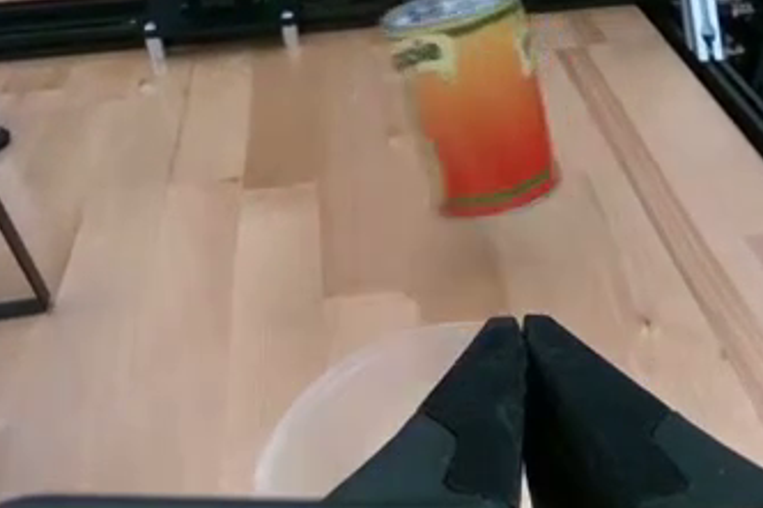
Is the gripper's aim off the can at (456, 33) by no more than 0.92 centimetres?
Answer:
no
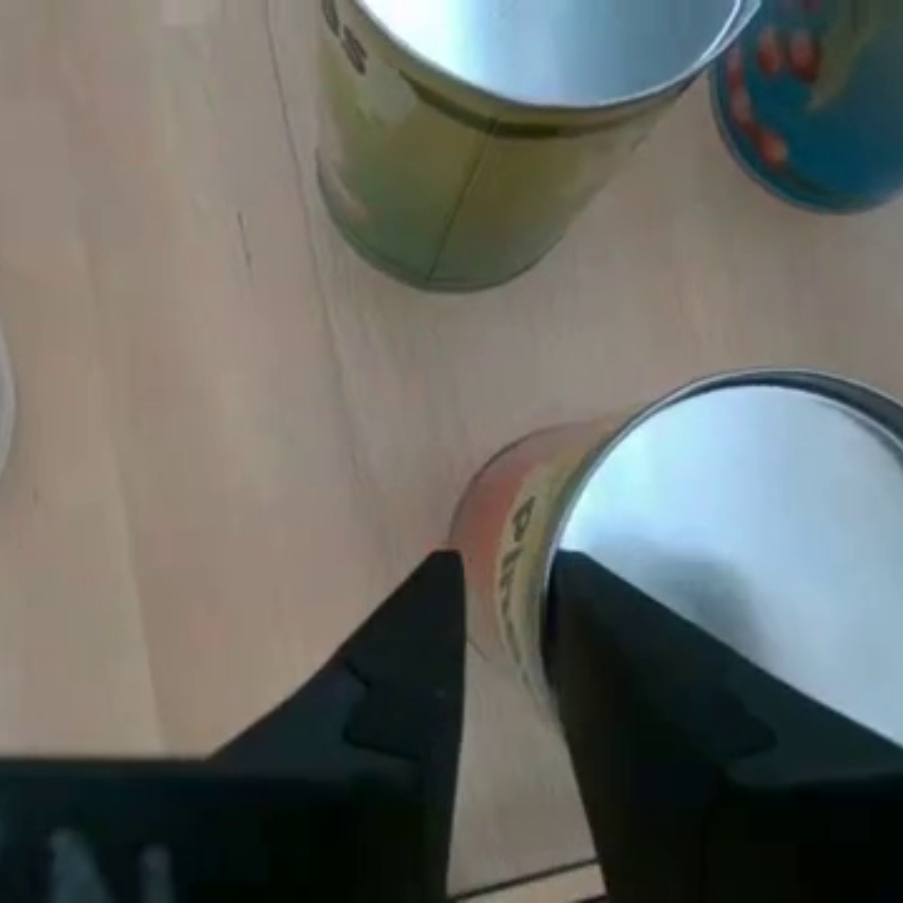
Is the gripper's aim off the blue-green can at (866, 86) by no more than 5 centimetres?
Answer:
no
